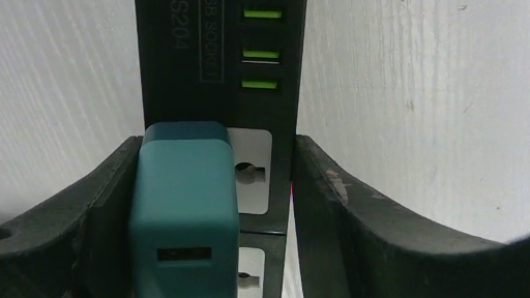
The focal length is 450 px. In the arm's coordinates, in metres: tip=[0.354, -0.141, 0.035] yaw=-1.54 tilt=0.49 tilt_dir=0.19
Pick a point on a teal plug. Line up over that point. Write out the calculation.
Teal plug: at (184, 229)
Where the gripper would land: (220, 144)
Gap right in the image ~ -0.005 m
Gap up in the image ~ 0.003 m
Image right, in the arm's axes = (cos(yaw), sin(yaw)) = (cos(-1.54), sin(-1.54)) = (0.031, -1.000)
Image up, in the arm's axes = (-sin(yaw), cos(yaw)) = (1.000, 0.031)
Move = gap right * image right + gap up * image up = -0.005 * (0.031, -1.000) + 0.003 * (1.000, 0.031) = (0.003, 0.005) m
New position = tip + move = (0.354, -0.141) + (0.003, 0.005) = (0.357, -0.136) m
Distance to move = sqrt(0.003**2 + 0.005**2) = 0.006 m
Lined up before the move (within 0.02 m)? 0.006 < 0.02, so yes
